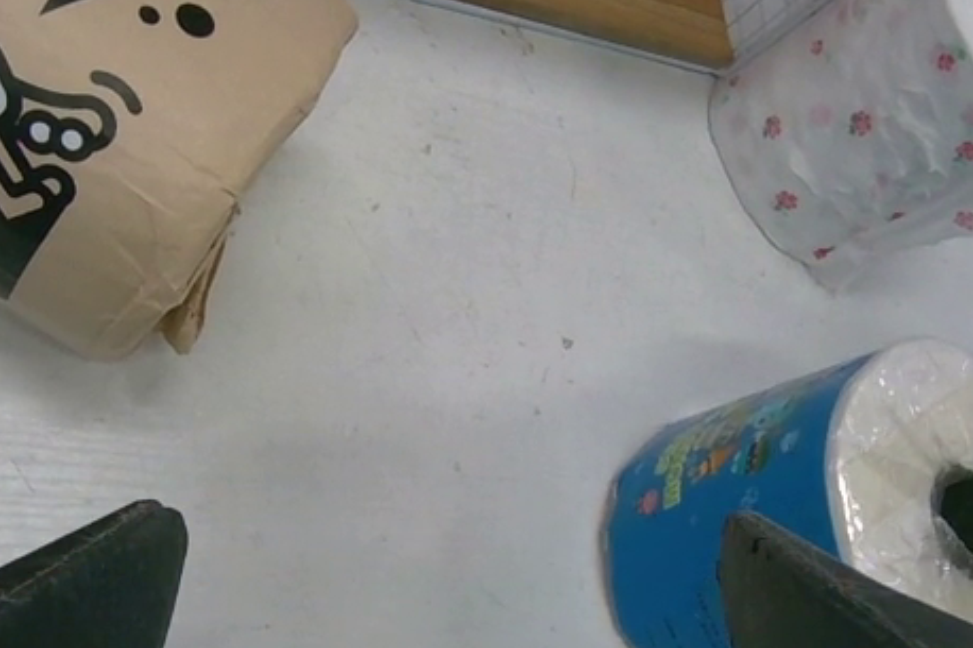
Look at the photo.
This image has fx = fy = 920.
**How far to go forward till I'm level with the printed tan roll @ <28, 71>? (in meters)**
0.076 m

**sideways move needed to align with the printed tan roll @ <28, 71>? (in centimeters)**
Left: 8.0 cm

